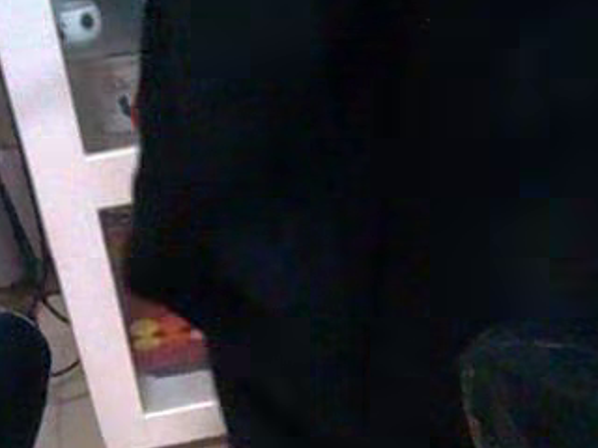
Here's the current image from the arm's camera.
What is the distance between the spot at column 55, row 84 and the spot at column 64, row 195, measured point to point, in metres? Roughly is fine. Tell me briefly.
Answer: I'd say 0.11 metres.
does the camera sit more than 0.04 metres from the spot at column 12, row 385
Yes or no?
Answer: Yes
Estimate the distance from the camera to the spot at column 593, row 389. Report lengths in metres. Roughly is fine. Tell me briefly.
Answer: It's about 0.08 metres away.
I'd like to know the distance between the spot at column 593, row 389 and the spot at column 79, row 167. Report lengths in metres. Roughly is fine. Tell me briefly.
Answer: Roughly 0.73 metres.
